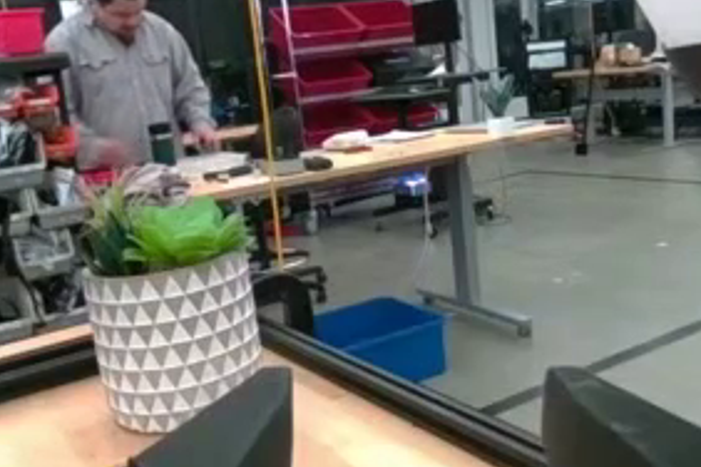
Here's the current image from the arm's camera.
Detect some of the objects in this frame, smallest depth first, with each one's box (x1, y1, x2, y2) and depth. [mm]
1. white patterned plant pot: [85, 253, 261, 432]; 591 mm
2. green succulent plant: [80, 181, 246, 276]; 607 mm
3. blue plastic bin: [316, 298, 447, 383]; 2624 mm
4. wooden workbench: [191, 124, 572, 201]; 2708 mm
5. red plastic bin: [281, 57, 373, 102]; 4611 mm
6. red plastic bin: [268, 5, 363, 52]; 4643 mm
7. red plastic bin: [341, 0, 415, 40]; 4749 mm

